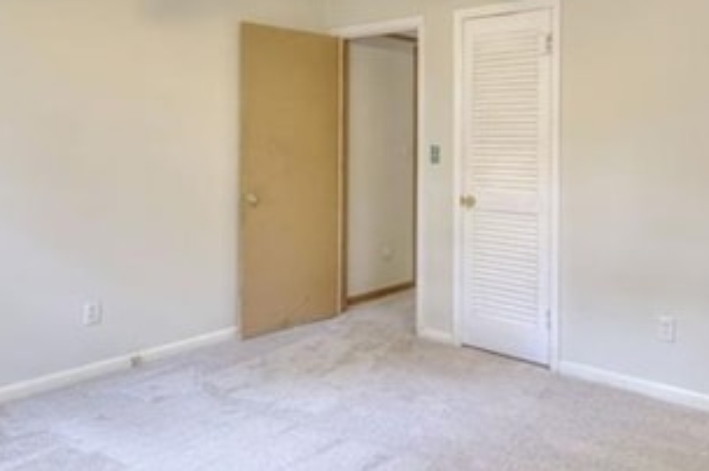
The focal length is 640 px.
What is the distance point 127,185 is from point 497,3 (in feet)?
7.66

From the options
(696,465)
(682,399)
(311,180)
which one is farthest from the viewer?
(311,180)

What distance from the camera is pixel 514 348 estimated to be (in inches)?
148

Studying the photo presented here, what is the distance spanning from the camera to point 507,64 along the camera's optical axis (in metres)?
3.56

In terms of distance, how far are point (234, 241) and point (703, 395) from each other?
2811 mm

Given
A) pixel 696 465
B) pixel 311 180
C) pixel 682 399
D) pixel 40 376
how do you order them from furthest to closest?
pixel 311 180 → pixel 40 376 → pixel 682 399 → pixel 696 465

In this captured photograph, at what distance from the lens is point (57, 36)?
3370mm

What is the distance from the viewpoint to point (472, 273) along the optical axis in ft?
12.9

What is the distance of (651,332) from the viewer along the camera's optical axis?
3104mm

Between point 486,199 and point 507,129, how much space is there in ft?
1.46

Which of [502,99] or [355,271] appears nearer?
[502,99]

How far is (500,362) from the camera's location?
3733 mm

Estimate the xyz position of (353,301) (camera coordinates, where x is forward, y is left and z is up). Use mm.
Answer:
(5174, -27, -489)

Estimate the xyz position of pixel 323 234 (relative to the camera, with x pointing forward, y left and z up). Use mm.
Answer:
(4650, 192, 33)

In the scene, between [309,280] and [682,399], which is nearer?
[682,399]

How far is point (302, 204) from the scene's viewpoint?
451 cm

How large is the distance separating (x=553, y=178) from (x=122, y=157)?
93.4 inches

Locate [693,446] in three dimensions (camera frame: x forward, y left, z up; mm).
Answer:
(2641, -1423, -871)

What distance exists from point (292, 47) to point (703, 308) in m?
2.96

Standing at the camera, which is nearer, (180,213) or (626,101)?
(626,101)

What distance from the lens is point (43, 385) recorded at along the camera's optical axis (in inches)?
140

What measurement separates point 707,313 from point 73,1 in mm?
3508

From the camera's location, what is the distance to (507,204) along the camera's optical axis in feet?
12.1
